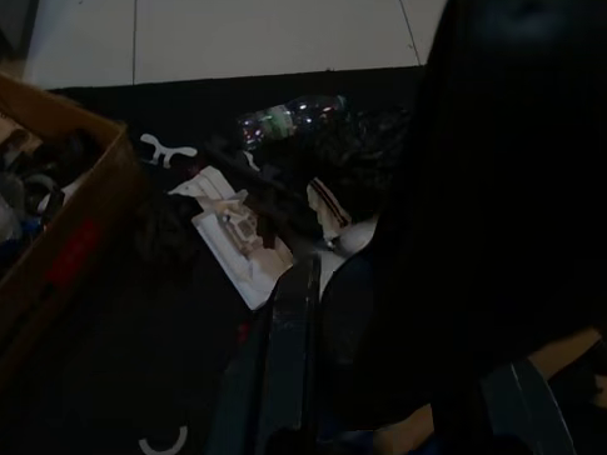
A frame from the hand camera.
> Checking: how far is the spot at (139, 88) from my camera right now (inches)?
29.7 inches
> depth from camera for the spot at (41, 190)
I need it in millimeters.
609 millimeters
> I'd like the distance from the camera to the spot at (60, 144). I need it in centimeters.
60.4 centimeters
